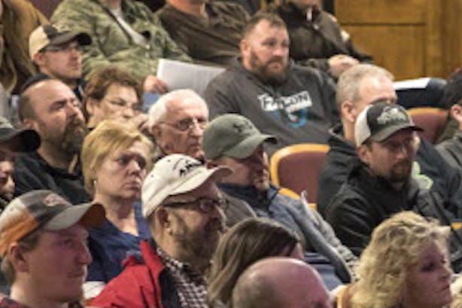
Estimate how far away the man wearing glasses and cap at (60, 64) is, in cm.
1149.3
